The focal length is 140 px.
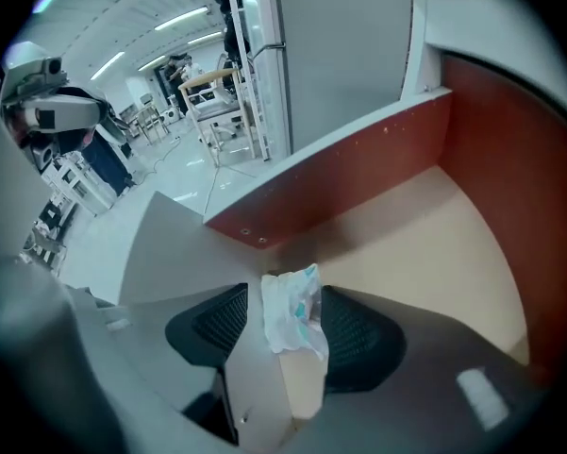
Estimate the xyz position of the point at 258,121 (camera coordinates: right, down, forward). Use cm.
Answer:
(-17.4, -69.8, 79.9)

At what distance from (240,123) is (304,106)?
1569 millimetres

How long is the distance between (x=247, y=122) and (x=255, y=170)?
0.357 meters

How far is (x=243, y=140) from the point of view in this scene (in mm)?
1335

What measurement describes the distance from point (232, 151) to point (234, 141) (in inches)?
9.90

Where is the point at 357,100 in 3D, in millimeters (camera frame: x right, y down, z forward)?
(266, -456, 369)

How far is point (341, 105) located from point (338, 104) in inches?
0.65

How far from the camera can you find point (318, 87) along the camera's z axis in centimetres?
32.4

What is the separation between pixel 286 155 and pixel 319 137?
0.484 ft

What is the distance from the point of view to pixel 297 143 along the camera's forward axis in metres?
0.489

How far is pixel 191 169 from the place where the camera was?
45.81 inches

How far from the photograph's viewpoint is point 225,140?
141.0 cm

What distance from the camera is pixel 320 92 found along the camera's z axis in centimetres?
33.8

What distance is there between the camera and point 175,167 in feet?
4.106

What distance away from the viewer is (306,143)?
49.5 cm

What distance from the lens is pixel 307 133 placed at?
0.459 metres

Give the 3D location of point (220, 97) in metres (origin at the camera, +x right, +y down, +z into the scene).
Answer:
(-0.628, -1.245, 1.013)
